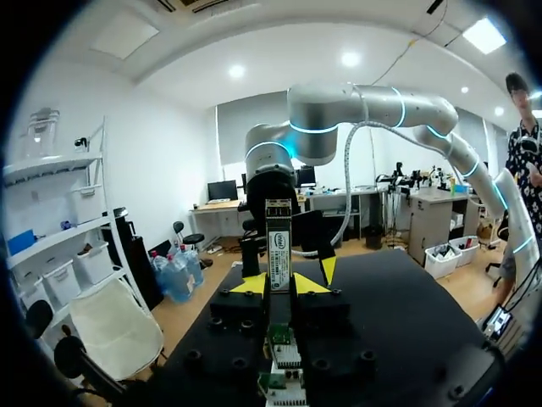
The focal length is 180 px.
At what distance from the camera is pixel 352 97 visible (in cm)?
26.0

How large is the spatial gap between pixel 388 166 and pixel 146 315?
3415 millimetres

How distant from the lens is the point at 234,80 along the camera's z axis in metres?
2.053

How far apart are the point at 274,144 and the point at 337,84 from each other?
0.176m

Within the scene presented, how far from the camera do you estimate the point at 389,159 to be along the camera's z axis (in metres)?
2.514

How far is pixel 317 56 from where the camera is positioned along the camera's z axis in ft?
5.244

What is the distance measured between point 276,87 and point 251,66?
815 millimetres

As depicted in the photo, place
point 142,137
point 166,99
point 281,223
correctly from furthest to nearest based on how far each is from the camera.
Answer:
point 166,99, point 142,137, point 281,223

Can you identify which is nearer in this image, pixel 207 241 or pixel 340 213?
pixel 340 213

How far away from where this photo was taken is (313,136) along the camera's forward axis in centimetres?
31.2

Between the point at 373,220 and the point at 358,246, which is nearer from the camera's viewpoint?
the point at 358,246

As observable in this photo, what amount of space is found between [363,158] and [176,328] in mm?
3311

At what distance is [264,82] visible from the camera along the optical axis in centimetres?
228.0

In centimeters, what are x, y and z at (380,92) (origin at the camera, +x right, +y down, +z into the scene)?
(20.3, -23.0, 26.0)

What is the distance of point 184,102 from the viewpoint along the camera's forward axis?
2.334 m

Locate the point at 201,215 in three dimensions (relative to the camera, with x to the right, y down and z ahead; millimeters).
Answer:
(-1346, 145, 2865)

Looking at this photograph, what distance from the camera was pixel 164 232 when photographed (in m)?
2.062

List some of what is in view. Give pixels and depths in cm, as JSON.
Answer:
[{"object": "module", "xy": [278, 244], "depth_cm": 10.7}]
